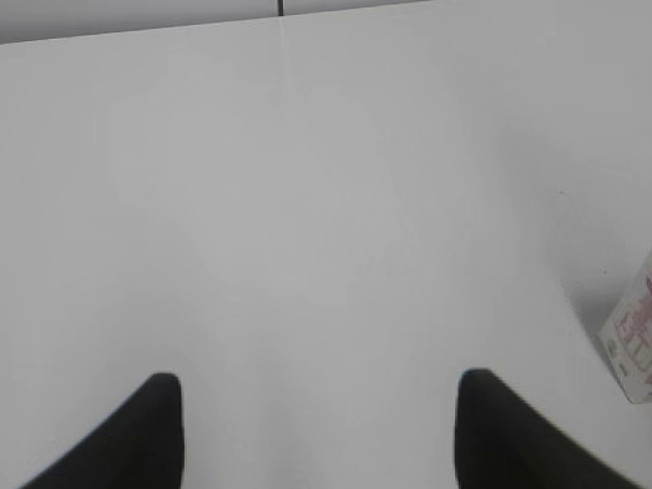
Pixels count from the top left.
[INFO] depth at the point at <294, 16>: 69.4 cm.
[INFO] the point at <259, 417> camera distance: 37.3 cm.
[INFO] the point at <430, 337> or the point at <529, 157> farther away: The point at <529, 157>.
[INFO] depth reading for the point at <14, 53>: 64.4 cm.
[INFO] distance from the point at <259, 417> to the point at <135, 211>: 20.8 cm.
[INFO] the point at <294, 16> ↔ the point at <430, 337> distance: 43.9 cm.
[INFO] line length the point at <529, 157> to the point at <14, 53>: 53.3 cm.
